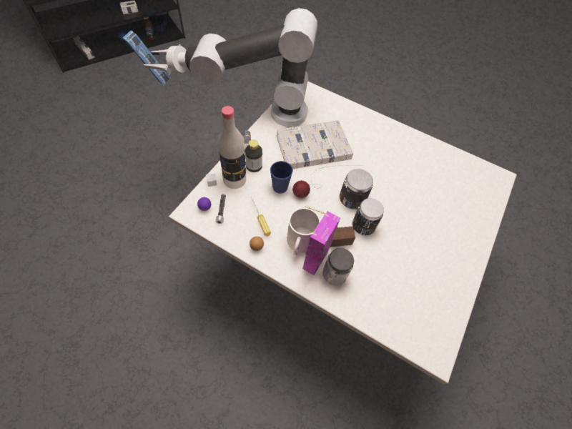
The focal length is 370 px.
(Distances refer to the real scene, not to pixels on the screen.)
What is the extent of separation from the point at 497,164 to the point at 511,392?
122.7 cm

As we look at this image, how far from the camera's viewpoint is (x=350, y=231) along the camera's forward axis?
1.076 metres

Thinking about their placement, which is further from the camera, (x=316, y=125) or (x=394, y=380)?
(x=394, y=380)

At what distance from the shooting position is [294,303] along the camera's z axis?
1629 mm

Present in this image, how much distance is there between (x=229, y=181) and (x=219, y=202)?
7.4 centimetres

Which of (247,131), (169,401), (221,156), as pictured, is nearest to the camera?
(221,156)

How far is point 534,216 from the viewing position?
194.8cm

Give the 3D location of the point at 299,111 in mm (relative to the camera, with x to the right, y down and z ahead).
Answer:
(51, -374, 1335)

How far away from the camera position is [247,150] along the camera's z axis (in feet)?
3.805

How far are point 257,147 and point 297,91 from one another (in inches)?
9.40

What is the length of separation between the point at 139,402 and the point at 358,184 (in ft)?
3.797

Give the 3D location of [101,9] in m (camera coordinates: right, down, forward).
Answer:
(-1.157, -1.282, 2.294)

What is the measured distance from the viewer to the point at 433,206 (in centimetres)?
119.7

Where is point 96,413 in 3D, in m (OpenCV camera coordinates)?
(-0.707, 0.744, 1.370)

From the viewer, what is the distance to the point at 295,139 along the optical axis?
1271mm

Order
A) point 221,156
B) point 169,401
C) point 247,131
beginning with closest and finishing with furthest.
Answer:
1. point 221,156
2. point 247,131
3. point 169,401

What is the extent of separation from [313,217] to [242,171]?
26.8 cm

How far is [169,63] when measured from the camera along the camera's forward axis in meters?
1.185

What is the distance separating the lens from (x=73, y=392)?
1.400 metres

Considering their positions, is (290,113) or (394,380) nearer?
(290,113)

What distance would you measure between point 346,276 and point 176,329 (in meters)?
0.893

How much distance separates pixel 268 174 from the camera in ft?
4.016
